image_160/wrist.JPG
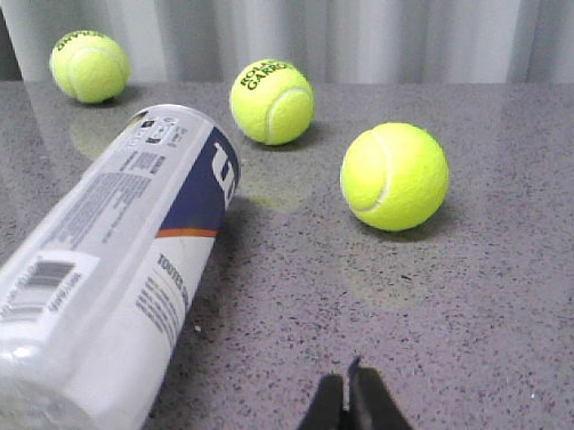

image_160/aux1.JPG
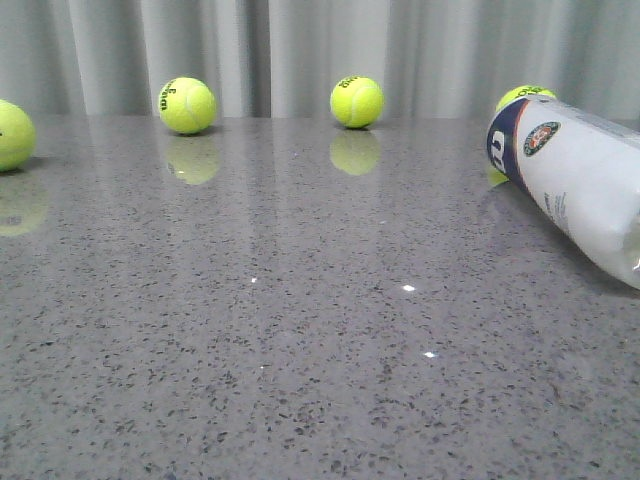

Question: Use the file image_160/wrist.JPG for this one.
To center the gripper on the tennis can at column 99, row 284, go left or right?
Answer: Should be left.

